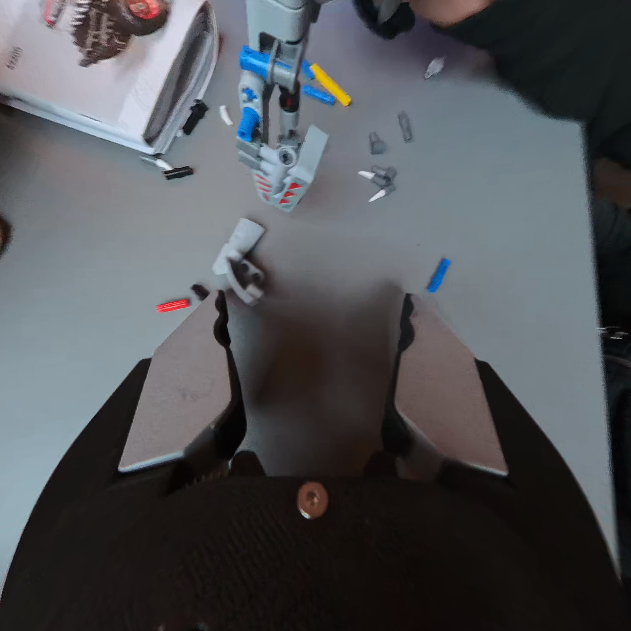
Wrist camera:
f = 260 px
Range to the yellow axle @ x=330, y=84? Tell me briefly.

Measured from the camera, the yellow axle @ x=330, y=84 is 8 in away.

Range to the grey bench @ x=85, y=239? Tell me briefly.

Measured from the camera, the grey bench @ x=85, y=239 is 6 in away.

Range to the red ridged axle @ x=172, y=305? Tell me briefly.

Measured from the camera, the red ridged axle @ x=172, y=305 is 6 in away.

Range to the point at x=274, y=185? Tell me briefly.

Measured from the camera, the point at x=274, y=185 is 5 in away.

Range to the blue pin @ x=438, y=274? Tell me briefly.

Measured from the camera, the blue pin @ x=438, y=274 is 7 in away.

